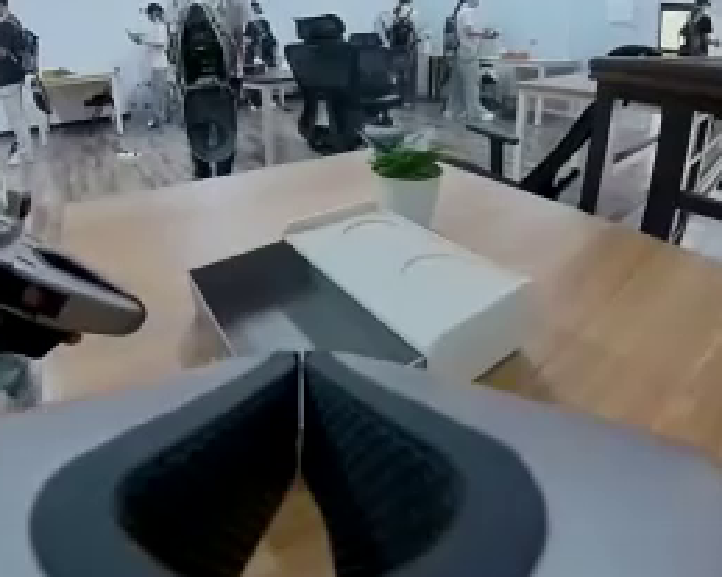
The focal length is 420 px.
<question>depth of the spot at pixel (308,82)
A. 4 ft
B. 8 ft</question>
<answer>B. 8 ft</answer>
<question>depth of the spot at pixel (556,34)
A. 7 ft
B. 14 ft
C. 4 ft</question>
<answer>B. 14 ft</answer>
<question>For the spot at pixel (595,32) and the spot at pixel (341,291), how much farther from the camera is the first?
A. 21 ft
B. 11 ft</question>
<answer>B. 11 ft</answer>
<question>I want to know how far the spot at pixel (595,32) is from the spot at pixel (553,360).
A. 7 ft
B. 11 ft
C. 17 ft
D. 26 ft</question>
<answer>C. 17 ft</answer>
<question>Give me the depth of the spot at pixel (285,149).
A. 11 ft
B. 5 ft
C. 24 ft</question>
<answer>A. 11 ft</answer>
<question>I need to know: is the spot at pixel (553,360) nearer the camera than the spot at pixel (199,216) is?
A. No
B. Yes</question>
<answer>B. Yes</answer>
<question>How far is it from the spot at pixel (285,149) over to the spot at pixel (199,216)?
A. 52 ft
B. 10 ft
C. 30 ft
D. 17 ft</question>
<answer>B. 10 ft</answer>
